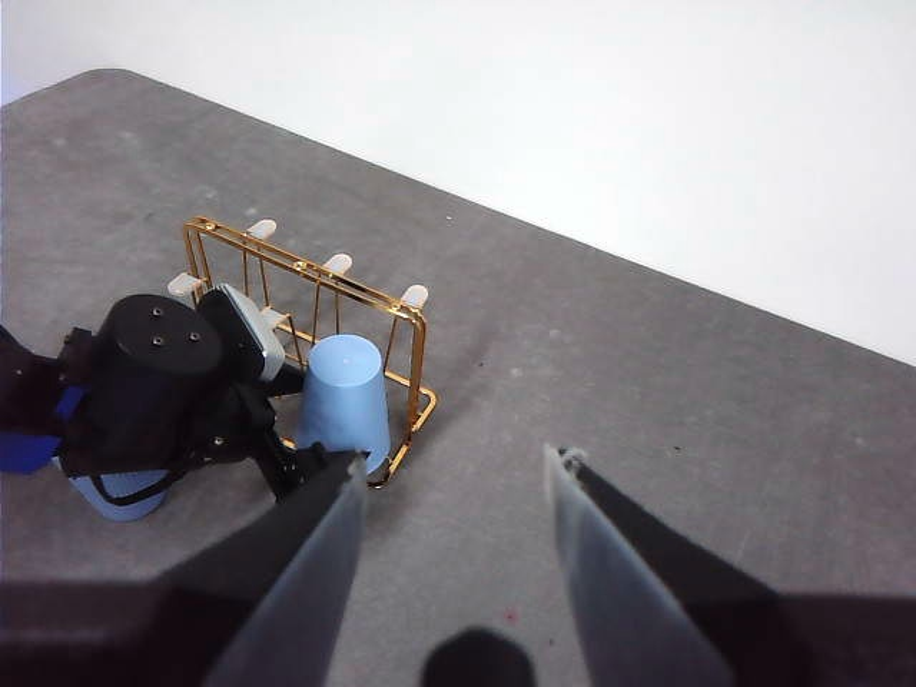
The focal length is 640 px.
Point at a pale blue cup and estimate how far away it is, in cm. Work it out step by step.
Location: (345, 407)
Endpoints: (302, 393), (387, 408)
Size in the image = √((387 - 302)² + (408 - 393)²) = 86 px
Actual size ≈ 6.8 cm
Depth = focal length × actual size / size in the image = 640 × 6.8 / 86 = 50.6 cm
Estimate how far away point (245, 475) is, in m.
0.577
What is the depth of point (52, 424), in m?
0.350
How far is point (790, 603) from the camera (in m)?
0.060
